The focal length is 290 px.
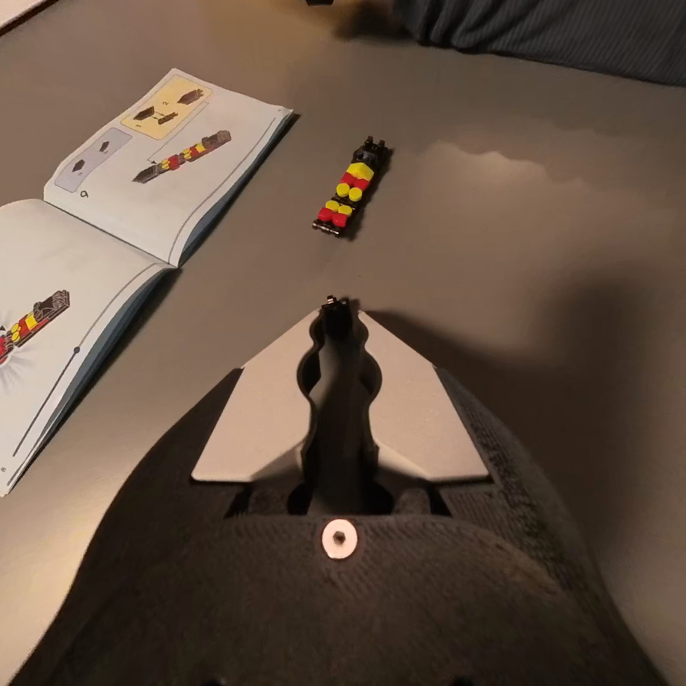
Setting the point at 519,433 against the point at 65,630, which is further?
the point at 519,433

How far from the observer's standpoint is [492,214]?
0.582 ft

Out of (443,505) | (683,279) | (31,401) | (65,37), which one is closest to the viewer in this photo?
(443,505)

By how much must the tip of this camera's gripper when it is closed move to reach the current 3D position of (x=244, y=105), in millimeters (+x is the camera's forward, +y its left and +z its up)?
(49, 69, 151)

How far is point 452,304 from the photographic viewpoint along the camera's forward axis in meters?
0.160

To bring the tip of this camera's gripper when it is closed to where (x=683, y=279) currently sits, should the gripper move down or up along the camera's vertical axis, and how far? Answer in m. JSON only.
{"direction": "up", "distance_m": 0.021}

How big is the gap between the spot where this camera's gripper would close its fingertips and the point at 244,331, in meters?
0.055

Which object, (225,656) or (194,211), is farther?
(194,211)

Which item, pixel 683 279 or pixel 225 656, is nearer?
pixel 225 656

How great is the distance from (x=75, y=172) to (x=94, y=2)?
0.633 feet

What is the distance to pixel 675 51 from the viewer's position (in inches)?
7.55

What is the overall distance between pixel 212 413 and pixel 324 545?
0.047 metres

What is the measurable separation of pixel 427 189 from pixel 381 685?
8.24 inches

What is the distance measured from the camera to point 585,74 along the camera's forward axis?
211 mm

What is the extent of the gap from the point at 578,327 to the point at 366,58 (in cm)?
24.3

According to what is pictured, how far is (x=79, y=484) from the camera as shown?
0.134 meters

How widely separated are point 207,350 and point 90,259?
0.266 ft

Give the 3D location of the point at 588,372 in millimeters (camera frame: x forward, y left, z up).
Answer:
(149, -127, -15)

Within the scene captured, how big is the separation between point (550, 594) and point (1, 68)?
1.367ft

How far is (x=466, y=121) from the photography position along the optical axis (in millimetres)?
199

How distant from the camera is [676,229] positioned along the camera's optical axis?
0.566 feet

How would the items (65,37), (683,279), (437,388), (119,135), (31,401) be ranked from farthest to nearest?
(65,37)
(119,135)
(683,279)
(31,401)
(437,388)

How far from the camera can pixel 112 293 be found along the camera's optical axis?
149mm

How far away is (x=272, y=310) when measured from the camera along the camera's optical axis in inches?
6.30

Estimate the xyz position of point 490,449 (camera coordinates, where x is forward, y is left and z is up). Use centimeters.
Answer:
(7.0, -3.6, -2.6)

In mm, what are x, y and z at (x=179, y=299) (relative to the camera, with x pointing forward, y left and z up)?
(162, 92, 25)

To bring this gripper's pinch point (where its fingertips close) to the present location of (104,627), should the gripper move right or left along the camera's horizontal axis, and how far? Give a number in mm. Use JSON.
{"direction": "left", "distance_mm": 34}
